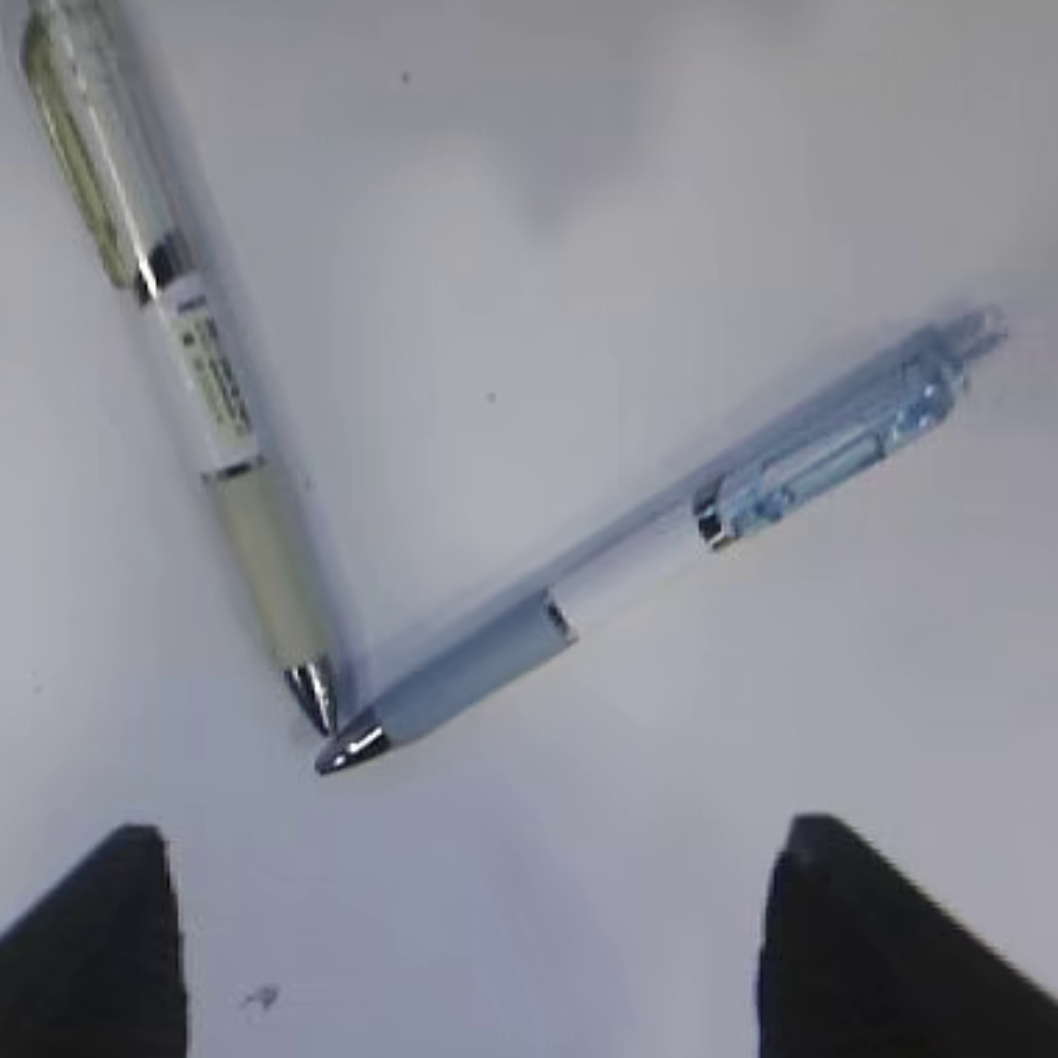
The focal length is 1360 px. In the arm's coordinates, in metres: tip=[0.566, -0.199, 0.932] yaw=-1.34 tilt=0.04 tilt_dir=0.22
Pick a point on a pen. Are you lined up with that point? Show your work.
Pen: at (897, 396)
Going straight down, the gripper lands at: (451, 430)
Error right in the image ≈ 0.079 m
Error up in the image ≈ 0.007 m
Image right, in the arm's axes = (cos(yaw), sin(yaw)) = (cos(-1.34), sin(-1.34)) = (0.229, -0.973)
Image up, in the arm's axes = (-sin(yaw), cos(yaw)) = (0.973, 0.229)
Move = error right * image right + error up * image up = 0.079 * (0.229, -0.973) + 0.007 * (0.973, 0.229) = (0.025, -0.075) m
Goal = tip + move = (0.566, -0.199) + (0.025, -0.075) = (0.591, -0.274) m
Distance to move = sqrt(0.025^2 + (-0.075)^2) = 0.079 m
Lined up (within 0.02 m)? 0.079 >= 0.02, so no
